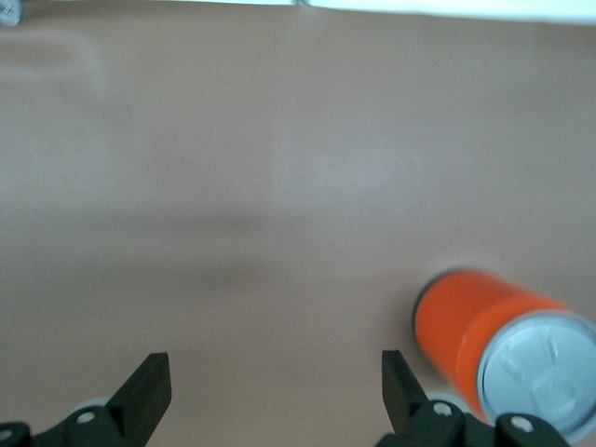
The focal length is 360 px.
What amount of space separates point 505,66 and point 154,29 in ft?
1.853

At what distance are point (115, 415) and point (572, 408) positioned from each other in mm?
519

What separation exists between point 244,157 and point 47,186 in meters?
0.332

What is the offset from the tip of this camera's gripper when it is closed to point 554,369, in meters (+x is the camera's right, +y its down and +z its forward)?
(0.308, 0.109, 0.253)

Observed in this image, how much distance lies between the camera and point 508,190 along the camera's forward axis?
1.966 feet

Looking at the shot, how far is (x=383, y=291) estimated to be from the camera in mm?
619

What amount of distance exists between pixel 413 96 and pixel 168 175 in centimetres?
42.0

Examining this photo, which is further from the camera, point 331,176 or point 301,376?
point 301,376

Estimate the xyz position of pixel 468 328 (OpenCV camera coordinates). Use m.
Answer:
(0.217, 0.133, 0.461)

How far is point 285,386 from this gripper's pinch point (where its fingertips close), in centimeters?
52.7

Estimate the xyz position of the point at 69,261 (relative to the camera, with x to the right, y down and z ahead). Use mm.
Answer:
(-394, 62, 610)

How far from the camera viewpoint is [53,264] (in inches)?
24.03

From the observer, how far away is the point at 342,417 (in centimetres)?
64.6

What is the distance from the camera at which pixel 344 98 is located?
22.84 inches

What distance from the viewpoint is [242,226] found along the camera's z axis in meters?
0.605

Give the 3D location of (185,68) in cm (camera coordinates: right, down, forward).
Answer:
(-18.3, -25.1, 57.3)

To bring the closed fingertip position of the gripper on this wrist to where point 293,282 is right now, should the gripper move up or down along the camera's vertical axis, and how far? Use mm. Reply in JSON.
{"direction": "down", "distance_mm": 39}

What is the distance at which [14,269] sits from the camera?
2.004ft

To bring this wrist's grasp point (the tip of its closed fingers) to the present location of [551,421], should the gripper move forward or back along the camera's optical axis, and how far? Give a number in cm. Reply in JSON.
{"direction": "forward", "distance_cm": 26.5}

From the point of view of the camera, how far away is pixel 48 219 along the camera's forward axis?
1.973 feet

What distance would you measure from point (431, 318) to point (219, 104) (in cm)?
47.6

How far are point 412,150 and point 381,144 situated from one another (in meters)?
0.052

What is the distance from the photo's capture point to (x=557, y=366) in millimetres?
416

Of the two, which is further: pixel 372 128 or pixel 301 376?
pixel 301 376
